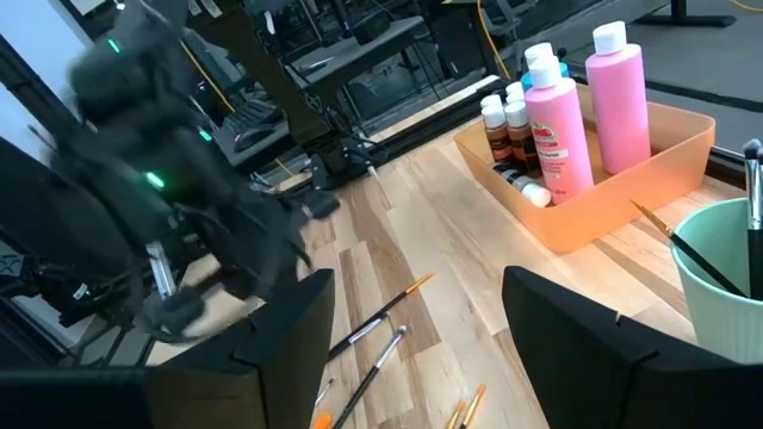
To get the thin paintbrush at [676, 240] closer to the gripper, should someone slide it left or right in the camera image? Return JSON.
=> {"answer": "left"}
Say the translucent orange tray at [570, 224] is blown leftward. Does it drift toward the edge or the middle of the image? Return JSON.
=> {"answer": "the middle"}
